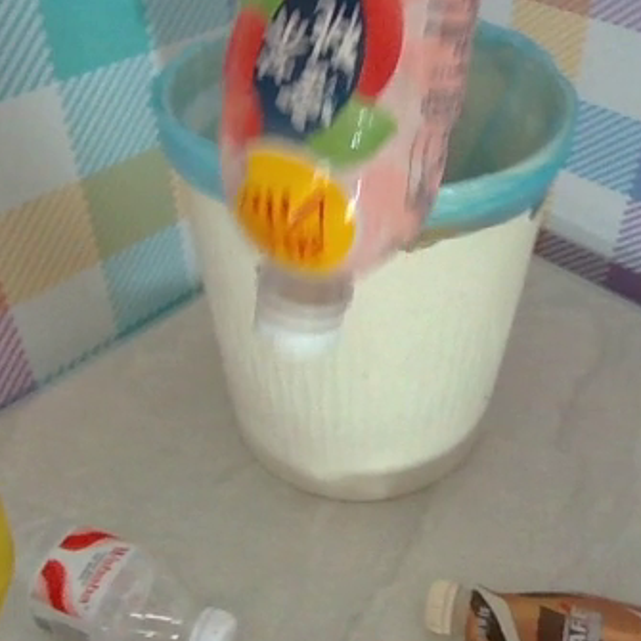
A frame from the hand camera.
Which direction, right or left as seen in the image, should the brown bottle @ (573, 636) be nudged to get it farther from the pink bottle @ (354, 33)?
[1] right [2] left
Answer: 1
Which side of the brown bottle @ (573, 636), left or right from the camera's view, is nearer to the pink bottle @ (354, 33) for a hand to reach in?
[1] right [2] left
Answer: 2
